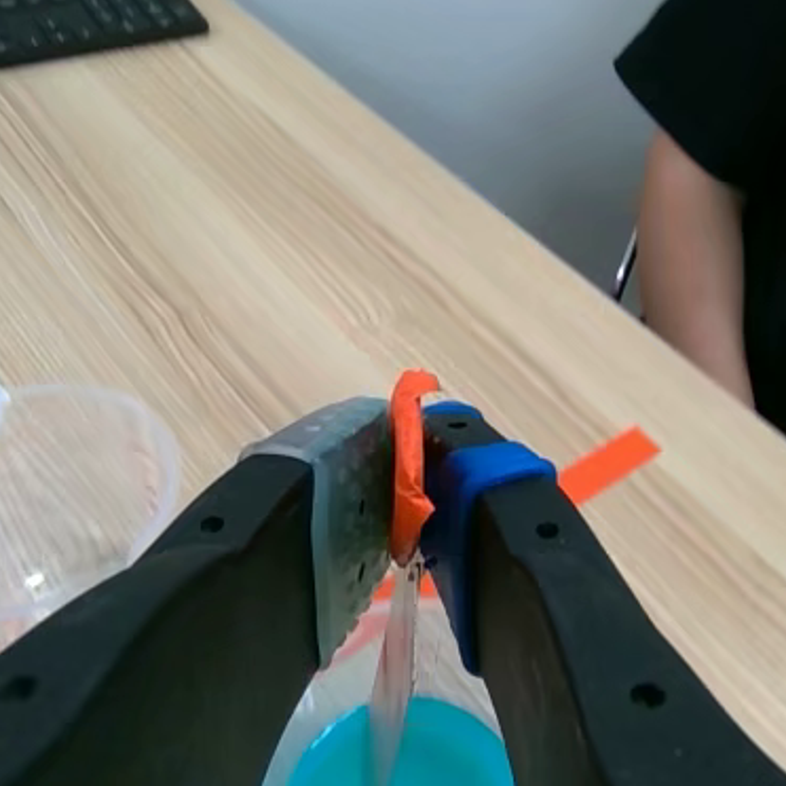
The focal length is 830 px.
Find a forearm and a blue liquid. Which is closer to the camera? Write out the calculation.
Forearm: at (689, 265), depth ~ 63.8 cm
Blue liquid: at (451, 778), depth ~ 28.2 cm
Compare the depths: 28.2 < 63.8
Closer: blue liquid
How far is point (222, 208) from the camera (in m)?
0.515
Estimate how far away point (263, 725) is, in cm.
9.5
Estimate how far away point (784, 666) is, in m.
0.355
